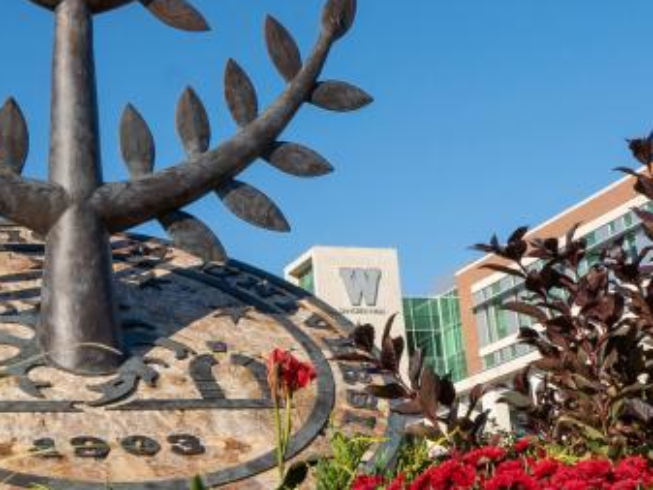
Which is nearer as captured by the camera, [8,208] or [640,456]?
[640,456]

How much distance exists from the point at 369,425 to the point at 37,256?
7.92 ft

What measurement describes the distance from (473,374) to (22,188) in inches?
1887

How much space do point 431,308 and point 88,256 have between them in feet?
163

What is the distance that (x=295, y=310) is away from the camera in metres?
7.57

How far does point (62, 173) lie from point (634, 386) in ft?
12.1

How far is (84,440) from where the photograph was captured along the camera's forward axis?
19.3 ft

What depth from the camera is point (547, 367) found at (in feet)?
15.3

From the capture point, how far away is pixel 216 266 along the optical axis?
8071 mm

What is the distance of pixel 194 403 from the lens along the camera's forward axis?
6.38 metres

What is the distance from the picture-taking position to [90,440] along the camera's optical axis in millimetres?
5886

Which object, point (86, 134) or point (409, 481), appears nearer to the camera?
point (409, 481)

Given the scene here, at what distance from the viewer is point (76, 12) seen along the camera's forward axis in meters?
7.31

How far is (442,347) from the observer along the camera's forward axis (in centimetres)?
5648

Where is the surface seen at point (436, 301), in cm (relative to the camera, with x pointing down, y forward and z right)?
(243, 5676, 483)

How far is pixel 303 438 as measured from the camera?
618cm

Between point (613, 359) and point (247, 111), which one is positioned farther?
point (247, 111)

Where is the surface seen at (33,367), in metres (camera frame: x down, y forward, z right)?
(0.61, 6.44, -1.46)

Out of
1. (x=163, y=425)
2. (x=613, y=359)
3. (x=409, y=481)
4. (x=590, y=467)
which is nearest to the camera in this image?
(x=590, y=467)

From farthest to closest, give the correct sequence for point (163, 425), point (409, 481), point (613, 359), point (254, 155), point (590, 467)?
point (254, 155), point (163, 425), point (613, 359), point (409, 481), point (590, 467)

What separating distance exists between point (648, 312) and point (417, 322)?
168ft

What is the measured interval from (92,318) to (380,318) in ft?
123

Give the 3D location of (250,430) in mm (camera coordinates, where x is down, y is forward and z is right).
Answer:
(891, 6257, -366)
